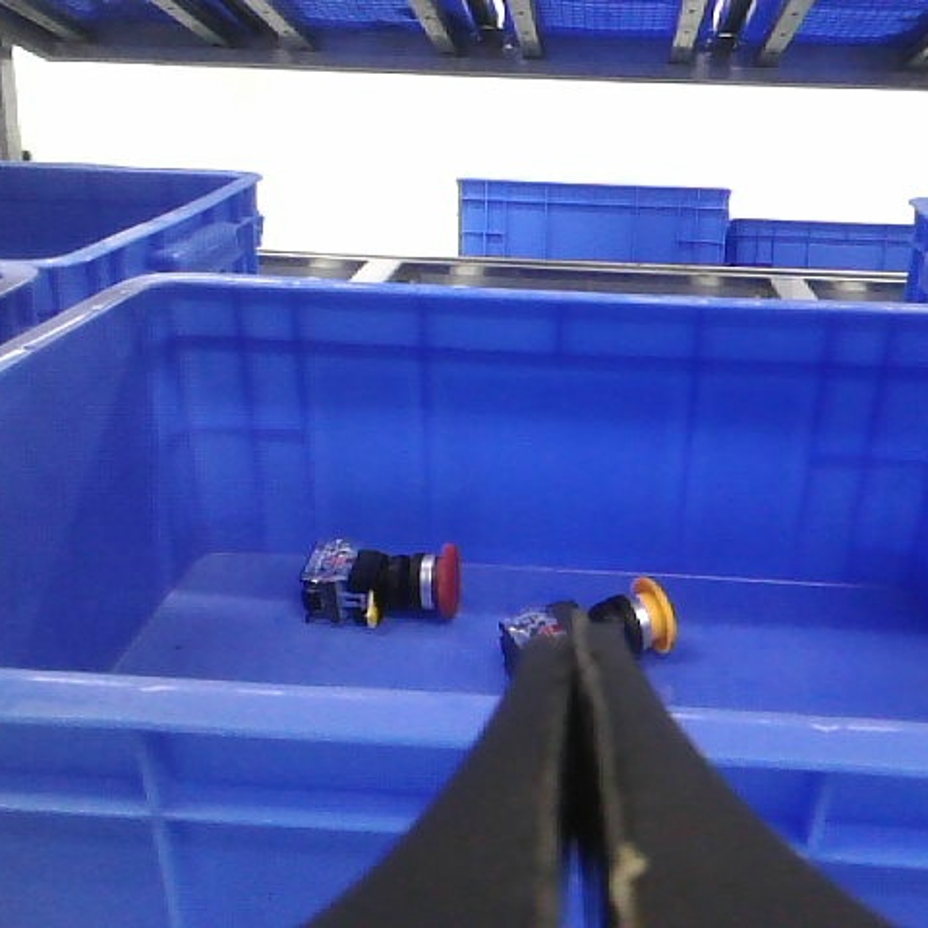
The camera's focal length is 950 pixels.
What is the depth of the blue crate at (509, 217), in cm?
149.5
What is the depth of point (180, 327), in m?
0.486
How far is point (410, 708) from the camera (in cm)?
19.3
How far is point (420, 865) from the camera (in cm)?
6.9
